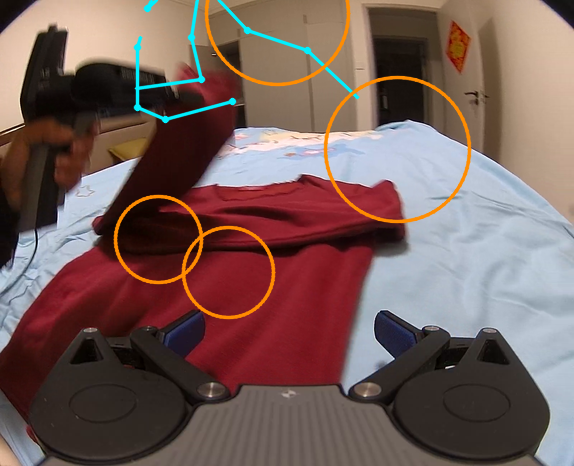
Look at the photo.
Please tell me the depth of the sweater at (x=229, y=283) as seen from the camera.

I'd say 0.225 m.

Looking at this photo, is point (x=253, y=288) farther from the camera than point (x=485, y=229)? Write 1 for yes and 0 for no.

0

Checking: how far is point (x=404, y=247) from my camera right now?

Close to 0.268 m.

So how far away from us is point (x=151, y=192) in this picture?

It's about 0.286 m away.

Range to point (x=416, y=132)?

The camera is 1.023 m from point (x=416, y=132).

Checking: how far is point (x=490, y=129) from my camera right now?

That's 1.837 m.

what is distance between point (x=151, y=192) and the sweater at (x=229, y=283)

About 0.163 m.

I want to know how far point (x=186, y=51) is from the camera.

Looks like 2.298 m.

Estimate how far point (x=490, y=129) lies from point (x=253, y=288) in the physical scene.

Around 2.815 m.

